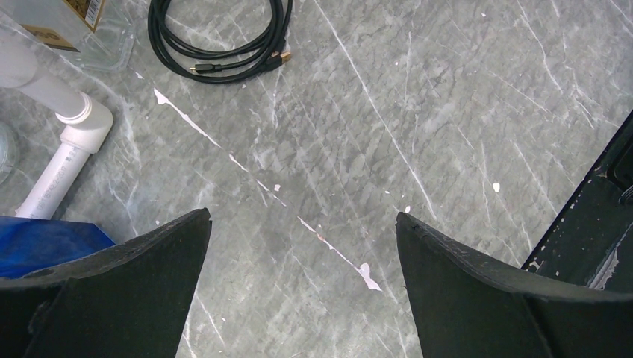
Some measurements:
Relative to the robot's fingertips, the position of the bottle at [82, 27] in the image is higher.
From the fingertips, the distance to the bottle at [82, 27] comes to 28.8 centimetres.
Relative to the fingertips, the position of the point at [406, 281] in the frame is lower.
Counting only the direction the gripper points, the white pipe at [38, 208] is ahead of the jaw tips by 8.7 centimetres.
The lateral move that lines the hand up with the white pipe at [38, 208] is 25.8 centimetres left.
